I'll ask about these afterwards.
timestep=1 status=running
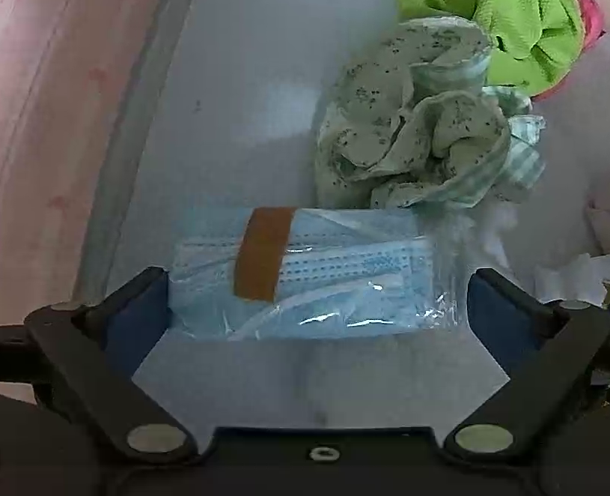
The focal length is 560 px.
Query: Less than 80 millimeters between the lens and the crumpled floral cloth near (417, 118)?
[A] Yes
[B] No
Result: B
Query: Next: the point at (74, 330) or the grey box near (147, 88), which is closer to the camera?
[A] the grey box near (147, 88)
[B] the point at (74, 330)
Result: B
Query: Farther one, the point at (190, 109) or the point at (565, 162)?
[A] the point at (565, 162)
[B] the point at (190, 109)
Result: A
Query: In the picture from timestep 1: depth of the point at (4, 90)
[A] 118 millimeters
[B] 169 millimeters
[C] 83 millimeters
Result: B
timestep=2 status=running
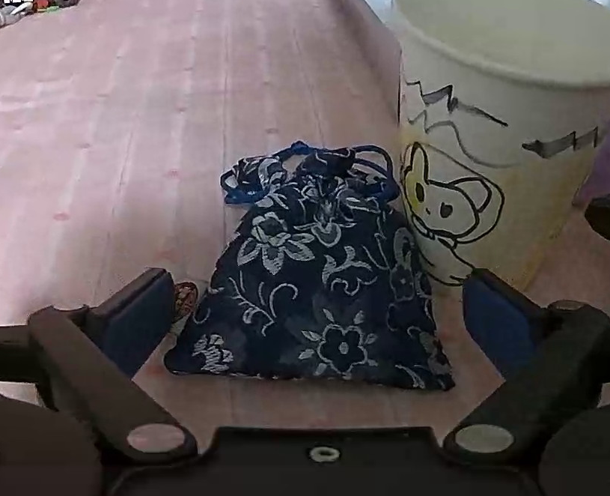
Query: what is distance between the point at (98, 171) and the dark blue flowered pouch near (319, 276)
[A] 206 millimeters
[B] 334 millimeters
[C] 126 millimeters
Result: C
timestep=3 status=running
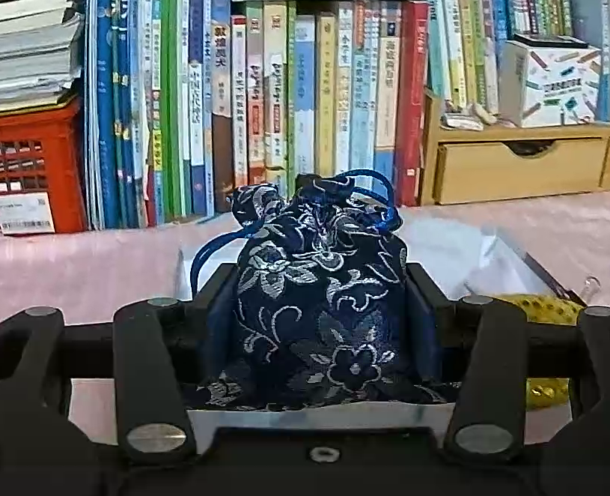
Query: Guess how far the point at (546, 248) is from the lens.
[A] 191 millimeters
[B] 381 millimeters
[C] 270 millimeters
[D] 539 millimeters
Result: D
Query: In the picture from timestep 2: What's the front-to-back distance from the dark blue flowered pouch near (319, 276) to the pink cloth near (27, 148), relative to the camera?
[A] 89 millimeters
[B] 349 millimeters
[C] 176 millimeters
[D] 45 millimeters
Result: A
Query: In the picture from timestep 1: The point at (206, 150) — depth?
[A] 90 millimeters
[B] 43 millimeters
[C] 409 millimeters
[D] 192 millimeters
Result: D
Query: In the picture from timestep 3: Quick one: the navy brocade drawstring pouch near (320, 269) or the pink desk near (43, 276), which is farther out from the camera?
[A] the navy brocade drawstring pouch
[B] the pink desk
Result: B
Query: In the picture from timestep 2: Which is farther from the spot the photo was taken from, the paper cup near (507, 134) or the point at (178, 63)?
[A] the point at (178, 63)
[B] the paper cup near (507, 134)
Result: A
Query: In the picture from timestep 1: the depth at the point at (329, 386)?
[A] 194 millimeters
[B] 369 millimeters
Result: A
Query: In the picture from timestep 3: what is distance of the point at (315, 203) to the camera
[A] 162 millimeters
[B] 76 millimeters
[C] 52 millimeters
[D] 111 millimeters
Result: A
